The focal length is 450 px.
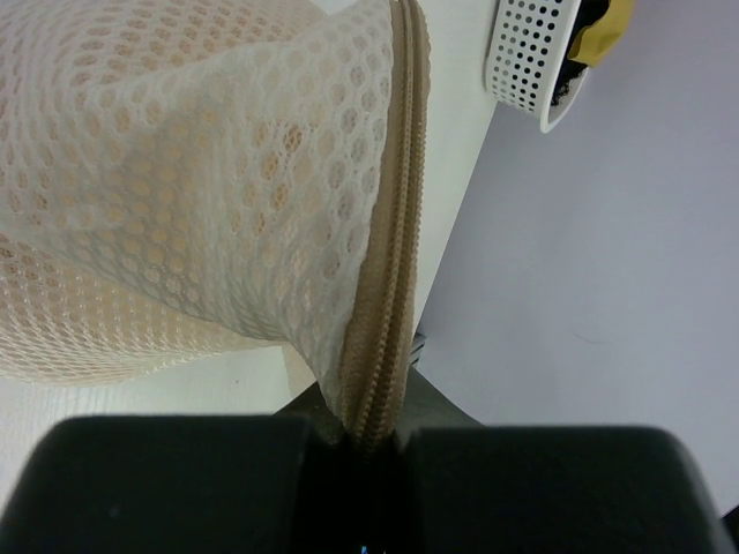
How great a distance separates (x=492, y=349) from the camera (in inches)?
29.66

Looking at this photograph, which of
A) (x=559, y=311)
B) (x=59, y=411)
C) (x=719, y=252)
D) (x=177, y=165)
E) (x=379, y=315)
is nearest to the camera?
(x=379, y=315)

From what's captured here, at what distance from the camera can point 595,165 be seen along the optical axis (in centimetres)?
63.7

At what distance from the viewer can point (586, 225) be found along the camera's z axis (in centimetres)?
65.5

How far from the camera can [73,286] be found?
0.14 m

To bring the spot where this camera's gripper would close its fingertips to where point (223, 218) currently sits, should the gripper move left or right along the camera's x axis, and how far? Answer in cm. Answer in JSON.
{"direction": "left", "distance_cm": 3.5}

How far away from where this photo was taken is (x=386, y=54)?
0.09 metres

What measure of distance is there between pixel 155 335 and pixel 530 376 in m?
0.67

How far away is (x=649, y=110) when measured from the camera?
0.60 meters

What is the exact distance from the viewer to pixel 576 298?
67.6 cm

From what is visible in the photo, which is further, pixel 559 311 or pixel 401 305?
pixel 559 311

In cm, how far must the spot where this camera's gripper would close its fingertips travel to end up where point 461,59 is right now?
41.1

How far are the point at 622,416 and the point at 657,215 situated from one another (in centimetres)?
29.6

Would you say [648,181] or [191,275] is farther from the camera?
[648,181]

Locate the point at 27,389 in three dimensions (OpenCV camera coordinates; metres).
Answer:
(-0.151, 0.048, 0.193)

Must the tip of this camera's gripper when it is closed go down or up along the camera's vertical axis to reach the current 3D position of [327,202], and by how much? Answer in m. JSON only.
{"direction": "up", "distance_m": 0.033}

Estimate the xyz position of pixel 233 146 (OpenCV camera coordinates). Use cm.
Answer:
(-3.3, -3.1, 10.5)

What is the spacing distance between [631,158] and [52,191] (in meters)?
0.68

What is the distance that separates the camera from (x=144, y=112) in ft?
0.37

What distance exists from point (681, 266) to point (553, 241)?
0.17m

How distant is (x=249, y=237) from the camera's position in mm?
102

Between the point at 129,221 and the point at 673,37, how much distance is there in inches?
27.73

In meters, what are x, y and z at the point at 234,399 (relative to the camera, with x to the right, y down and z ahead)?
(-0.107, 0.091, 0.341)

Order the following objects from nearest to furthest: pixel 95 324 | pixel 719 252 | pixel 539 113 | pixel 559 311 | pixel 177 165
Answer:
pixel 177 165, pixel 95 324, pixel 539 113, pixel 719 252, pixel 559 311

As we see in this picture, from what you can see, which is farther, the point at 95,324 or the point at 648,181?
the point at 648,181

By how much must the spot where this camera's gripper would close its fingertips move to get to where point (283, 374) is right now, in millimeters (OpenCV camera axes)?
(-79, 65, 245)

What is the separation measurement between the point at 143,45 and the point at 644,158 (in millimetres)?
654
